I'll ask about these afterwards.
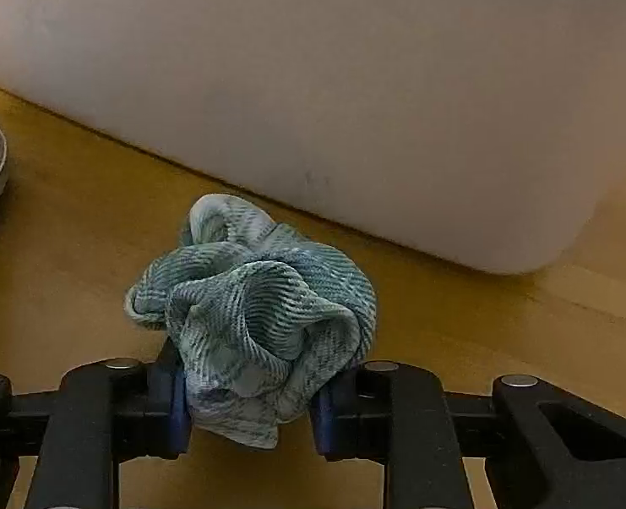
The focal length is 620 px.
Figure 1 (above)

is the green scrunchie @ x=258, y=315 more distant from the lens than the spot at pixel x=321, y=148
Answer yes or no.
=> No
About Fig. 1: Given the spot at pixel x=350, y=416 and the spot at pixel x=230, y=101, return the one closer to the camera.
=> The spot at pixel x=350, y=416
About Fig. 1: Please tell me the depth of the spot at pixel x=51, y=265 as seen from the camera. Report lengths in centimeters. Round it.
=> 20cm
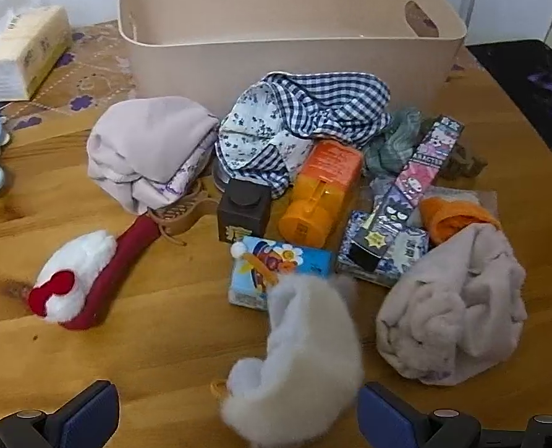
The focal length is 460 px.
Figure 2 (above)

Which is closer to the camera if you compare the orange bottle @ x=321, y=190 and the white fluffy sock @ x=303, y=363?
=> The white fluffy sock
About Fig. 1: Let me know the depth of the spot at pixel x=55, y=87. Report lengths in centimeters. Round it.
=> 21cm
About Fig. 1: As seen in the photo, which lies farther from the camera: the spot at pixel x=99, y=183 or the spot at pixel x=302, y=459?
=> The spot at pixel x=99, y=183
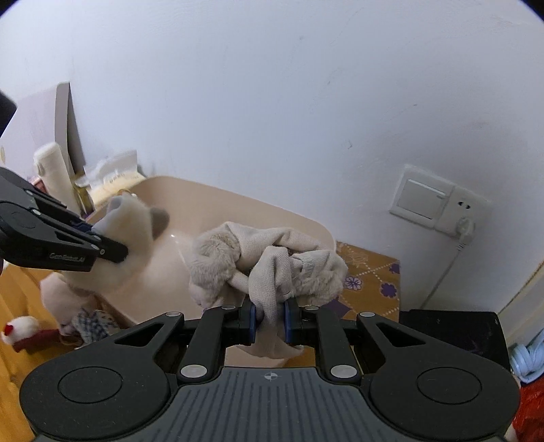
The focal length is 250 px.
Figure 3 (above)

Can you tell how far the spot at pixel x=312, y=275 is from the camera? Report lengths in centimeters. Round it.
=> 14cm
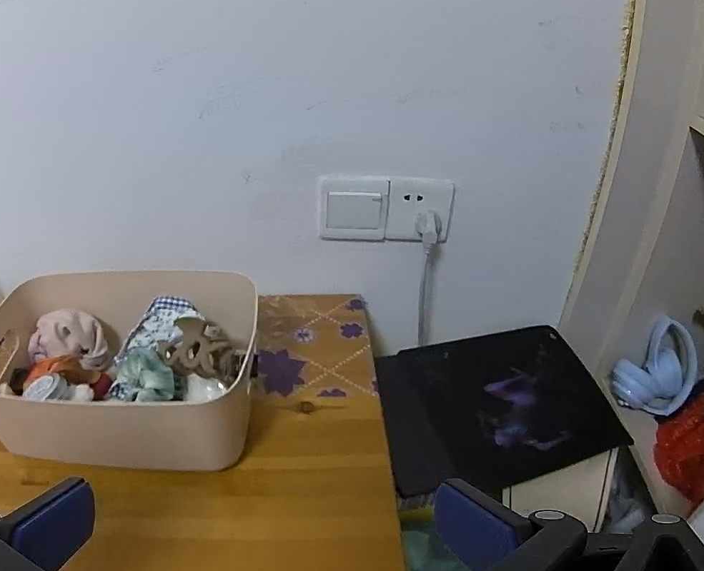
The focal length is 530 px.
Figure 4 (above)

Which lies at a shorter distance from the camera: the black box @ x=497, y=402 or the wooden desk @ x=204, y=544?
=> The wooden desk
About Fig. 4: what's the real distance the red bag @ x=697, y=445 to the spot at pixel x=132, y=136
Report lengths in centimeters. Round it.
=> 88cm
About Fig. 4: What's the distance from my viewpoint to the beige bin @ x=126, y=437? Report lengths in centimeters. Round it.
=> 43cm
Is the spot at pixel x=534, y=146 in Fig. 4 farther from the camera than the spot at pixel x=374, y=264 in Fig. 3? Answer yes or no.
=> Yes
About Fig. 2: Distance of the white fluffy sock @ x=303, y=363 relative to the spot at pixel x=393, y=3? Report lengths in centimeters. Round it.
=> 41cm
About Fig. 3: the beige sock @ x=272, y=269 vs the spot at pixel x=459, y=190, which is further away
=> The spot at pixel x=459, y=190
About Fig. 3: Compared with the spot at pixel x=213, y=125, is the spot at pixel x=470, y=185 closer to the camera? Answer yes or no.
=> Yes
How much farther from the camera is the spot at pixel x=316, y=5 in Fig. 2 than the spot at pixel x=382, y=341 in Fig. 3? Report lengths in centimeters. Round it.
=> 41cm
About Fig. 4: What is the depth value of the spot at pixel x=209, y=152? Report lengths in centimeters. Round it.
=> 61cm
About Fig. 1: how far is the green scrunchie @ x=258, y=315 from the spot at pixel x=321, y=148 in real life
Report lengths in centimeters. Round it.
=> 8cm
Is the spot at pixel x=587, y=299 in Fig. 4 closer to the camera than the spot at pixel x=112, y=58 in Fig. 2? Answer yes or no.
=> No
